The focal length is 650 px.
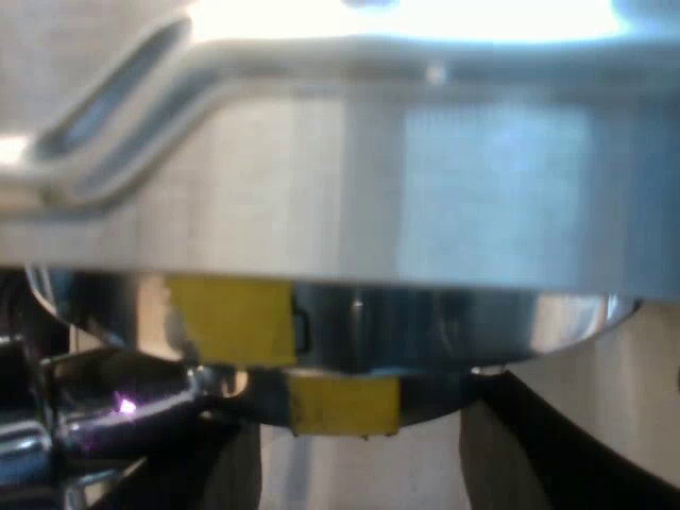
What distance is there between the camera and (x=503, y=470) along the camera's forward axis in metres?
0.097
